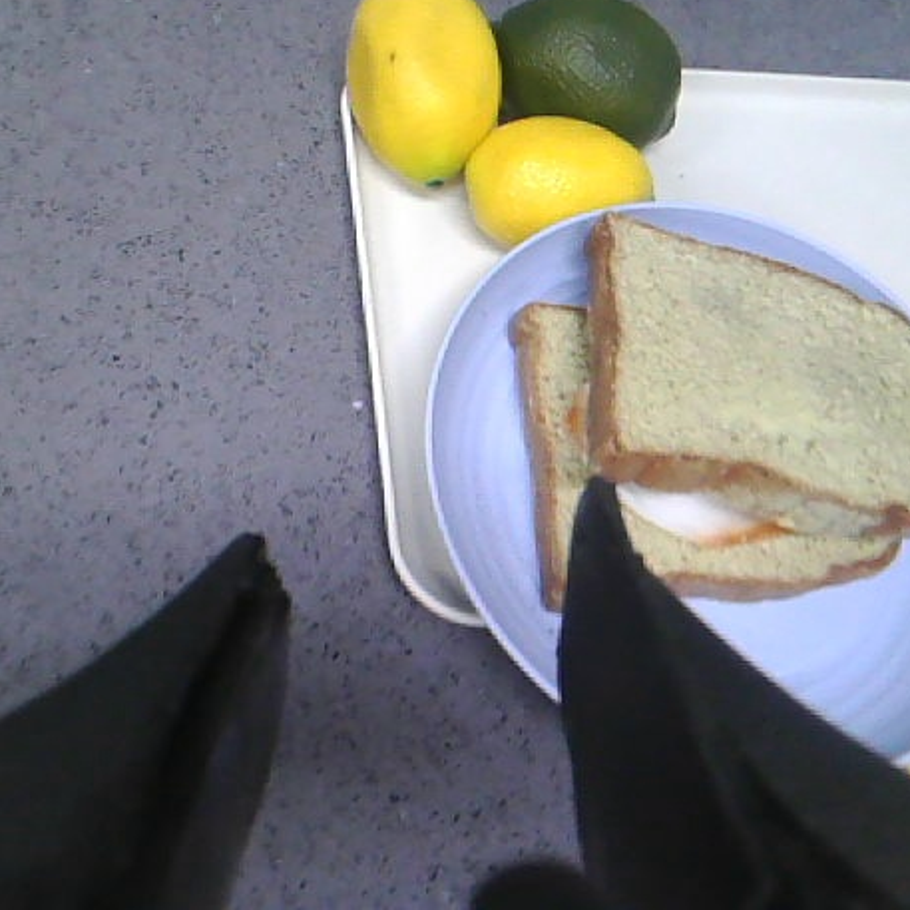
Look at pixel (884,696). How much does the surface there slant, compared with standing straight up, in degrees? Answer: 49
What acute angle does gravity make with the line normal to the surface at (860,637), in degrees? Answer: 8
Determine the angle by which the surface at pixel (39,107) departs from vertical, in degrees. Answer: 90
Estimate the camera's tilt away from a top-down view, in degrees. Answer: 27
